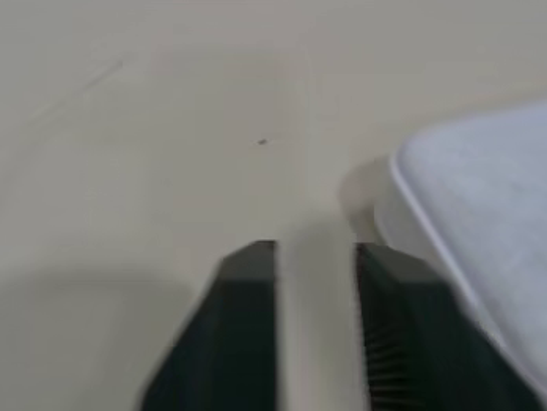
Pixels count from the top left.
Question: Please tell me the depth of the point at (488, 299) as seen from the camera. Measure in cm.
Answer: 11.9 cm

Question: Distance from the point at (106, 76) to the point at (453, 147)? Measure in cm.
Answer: 11.5 cm

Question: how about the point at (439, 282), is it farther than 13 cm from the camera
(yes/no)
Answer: no

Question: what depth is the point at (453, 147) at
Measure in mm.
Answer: 142 mm

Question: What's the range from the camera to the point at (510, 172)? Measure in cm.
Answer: 13.8 cm

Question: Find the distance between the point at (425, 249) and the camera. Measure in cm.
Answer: 13.2 cm

